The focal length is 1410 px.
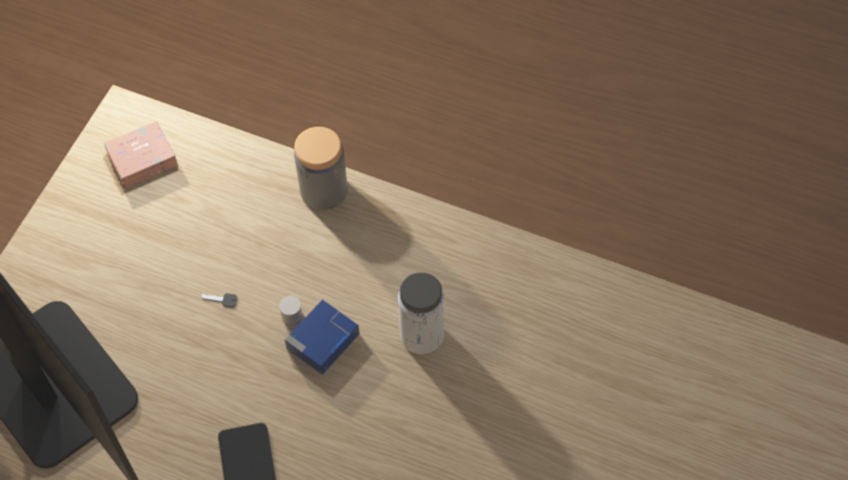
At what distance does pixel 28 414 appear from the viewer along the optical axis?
196.1 cm

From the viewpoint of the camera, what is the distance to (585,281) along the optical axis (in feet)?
6.786

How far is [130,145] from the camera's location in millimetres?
2167

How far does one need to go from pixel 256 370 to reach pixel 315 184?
0.937ft

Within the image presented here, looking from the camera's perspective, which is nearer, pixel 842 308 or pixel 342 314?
pixel 342 314

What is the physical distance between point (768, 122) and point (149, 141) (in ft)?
5.022

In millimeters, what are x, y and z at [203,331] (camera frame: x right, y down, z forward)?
(-318, 132, 2034)

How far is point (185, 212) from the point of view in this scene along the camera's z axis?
2136 mm

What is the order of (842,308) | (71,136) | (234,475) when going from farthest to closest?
(71,136), (842,308), (234,475)

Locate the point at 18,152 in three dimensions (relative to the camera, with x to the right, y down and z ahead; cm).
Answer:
(-89.5, -19.3, 311.3)

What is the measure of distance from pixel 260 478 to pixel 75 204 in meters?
0.541

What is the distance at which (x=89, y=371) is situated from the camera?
1.993m

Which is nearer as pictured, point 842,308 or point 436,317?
point 436,317

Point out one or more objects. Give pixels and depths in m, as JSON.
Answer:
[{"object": "jar", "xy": [421, 313], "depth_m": 1.903}]

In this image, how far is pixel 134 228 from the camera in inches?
83.59

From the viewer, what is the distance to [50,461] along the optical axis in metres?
1.925

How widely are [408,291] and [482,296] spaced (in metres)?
0.186

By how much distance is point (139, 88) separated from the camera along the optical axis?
10.490 ft
